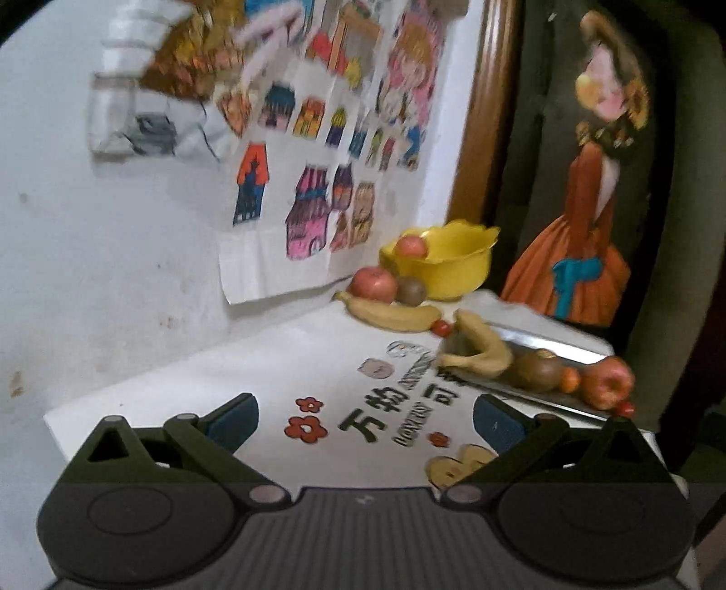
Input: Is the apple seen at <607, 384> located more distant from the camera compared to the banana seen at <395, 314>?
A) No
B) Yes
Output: A) No
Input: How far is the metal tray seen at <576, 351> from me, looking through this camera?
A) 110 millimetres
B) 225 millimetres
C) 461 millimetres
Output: C) 461 millimetres
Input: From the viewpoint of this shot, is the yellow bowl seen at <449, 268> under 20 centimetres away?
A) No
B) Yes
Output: A) No
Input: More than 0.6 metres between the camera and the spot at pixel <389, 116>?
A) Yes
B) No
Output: B) No
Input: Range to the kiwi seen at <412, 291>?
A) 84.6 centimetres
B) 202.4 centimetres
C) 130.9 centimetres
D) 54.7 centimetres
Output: D) 54.7 centimetres
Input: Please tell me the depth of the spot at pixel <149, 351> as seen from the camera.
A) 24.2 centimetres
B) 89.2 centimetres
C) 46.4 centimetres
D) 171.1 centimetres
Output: A) 24.2 centimetres
